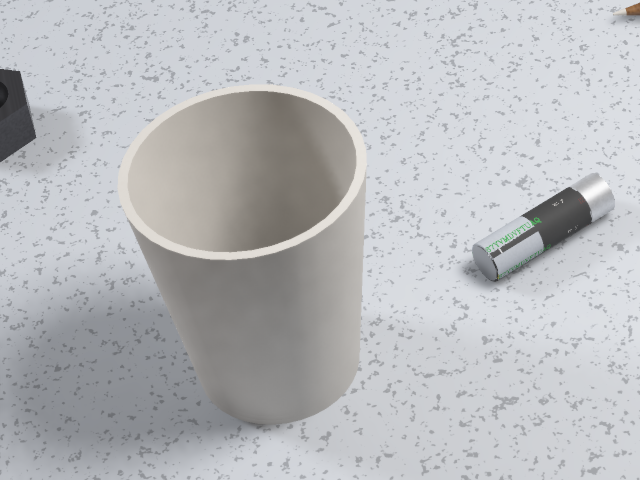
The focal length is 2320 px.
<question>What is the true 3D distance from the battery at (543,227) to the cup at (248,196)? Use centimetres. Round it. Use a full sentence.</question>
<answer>The direct distance between the battery at (543,227) and the cup at (248,196) works out to 10 centimeters.</answer>
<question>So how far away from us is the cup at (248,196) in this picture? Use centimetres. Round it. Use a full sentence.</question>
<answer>The cup at (248,196) is at a depth of 74 centimeters.</answer>
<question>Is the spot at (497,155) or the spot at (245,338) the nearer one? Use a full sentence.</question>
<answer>Comparing the spot at (497,155) with the spot at (245,338), the nearer to the camera is the spot at (245,338).</answer>
